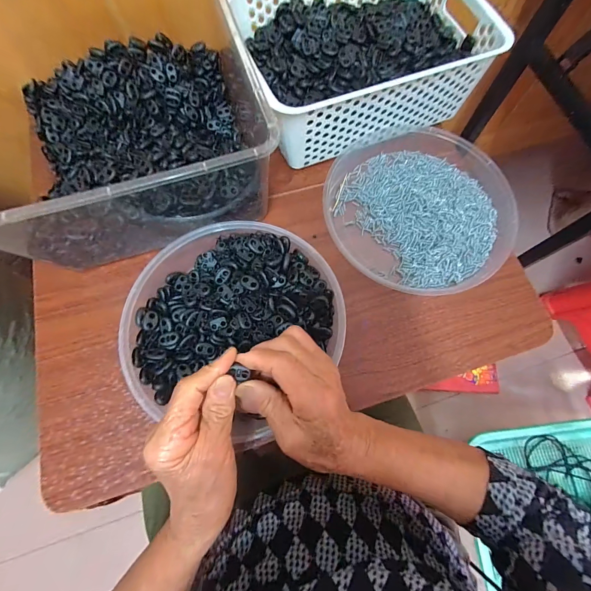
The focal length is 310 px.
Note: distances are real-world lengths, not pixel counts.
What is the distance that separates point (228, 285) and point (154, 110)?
265 millimetres

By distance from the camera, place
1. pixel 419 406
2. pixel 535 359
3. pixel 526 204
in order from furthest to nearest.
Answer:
pixel 526 204, pixel 535 359, pixel 419 406

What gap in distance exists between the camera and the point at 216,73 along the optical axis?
0.431 meters

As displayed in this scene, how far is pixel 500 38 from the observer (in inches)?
13.42

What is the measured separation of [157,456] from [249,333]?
14.4cm

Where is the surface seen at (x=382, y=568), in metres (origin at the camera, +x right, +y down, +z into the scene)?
(0.067, 0.208, 0.242)

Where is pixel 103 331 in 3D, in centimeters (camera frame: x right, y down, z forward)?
(-21.5, 4.0, 37.0)

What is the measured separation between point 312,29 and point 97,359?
1.561 feet

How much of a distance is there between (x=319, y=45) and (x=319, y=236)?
0.799 ft

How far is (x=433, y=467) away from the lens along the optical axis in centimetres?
26.2

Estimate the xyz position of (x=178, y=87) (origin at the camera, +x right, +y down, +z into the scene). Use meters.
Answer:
(-0.155, -0.279, 0.415)

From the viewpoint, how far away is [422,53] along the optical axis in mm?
374

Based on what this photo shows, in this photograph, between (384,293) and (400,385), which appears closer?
(400,385)

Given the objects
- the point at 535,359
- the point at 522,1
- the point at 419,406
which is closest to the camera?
the point at 522,1

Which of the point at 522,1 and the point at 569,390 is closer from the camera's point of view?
the point at 522,1

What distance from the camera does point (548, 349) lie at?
942 mm

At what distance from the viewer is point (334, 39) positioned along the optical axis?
0.381 m

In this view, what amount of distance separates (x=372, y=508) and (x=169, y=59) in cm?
59.3

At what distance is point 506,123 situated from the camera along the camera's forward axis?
886 millimetres

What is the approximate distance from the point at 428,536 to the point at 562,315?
89.0 cm

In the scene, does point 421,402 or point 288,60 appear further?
point 421,402

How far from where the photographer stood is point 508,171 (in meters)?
1.195

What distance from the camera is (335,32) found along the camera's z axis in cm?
38.2
